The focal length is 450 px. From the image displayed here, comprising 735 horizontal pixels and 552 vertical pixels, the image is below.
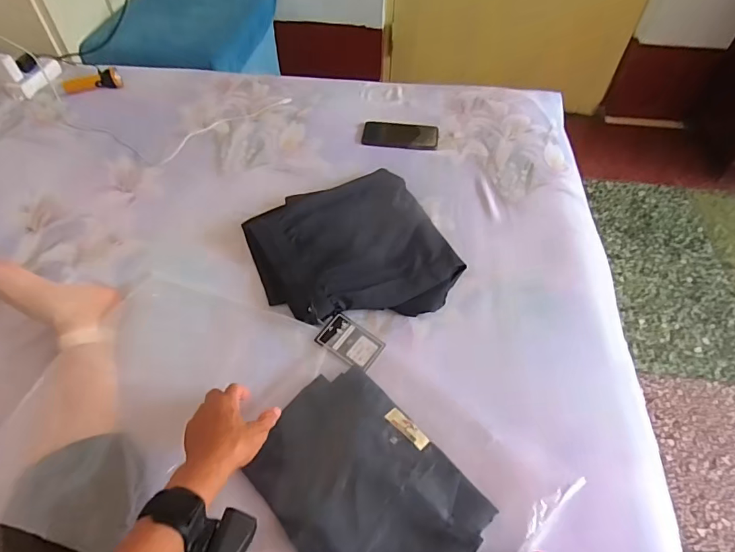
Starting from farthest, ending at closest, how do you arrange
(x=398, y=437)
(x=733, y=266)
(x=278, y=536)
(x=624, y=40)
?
1. (x=624, y=40)
2. (x=733, y=266)
3. (x=398, y=437)
4. (x=278, y=536)

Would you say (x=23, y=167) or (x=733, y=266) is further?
(x=733, y=266)

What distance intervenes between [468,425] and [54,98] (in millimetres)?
1049

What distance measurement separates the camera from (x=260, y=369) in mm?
615

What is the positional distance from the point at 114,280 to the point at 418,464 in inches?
20.70

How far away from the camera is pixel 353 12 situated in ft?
5.22

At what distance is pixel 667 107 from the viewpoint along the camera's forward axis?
1.68 meters

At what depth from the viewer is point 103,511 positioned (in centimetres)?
44.5

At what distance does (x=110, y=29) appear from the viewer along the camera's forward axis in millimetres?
1287

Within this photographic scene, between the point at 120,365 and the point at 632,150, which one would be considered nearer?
the point at 120,365

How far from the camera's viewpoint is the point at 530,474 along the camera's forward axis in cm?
52.9

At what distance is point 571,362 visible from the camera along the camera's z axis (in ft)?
1.97

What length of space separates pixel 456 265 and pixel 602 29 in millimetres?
1412

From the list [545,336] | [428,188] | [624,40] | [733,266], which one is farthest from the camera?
[624,40]

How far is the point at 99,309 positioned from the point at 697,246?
1575 mm

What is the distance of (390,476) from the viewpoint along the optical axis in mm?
513

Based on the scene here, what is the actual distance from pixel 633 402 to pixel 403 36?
1537mm

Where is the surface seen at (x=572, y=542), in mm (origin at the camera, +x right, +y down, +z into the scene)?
(224, 290, 492)

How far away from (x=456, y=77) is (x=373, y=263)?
1320mm

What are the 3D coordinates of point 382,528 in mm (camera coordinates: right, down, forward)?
(16, 269, 481)

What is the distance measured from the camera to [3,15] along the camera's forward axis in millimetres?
1091

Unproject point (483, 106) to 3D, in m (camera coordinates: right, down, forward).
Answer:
(0.252, -0.368, 0.979)
